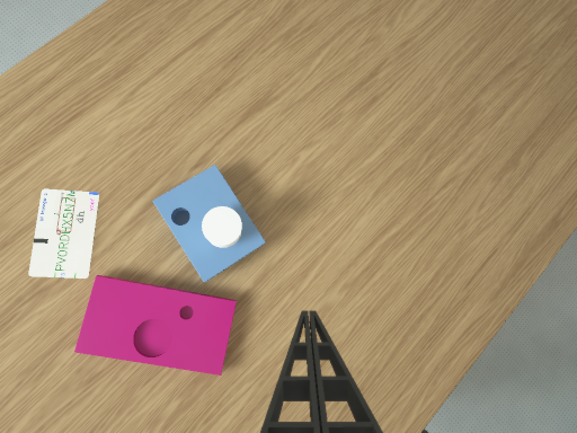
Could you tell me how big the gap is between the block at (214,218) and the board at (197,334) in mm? 12 mm
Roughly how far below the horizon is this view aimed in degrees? 78 degrees
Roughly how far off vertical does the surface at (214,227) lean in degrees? 90 degrees
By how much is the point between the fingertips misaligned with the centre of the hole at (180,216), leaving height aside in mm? 113 mm
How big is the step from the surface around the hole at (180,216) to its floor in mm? 16 mm
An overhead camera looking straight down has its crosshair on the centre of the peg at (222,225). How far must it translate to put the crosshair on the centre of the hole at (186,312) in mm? 86 mm
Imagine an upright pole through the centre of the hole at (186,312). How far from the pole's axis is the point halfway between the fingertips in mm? 82 mm
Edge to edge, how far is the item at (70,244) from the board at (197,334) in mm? 11 mm
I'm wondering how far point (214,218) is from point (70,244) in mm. 153 mm
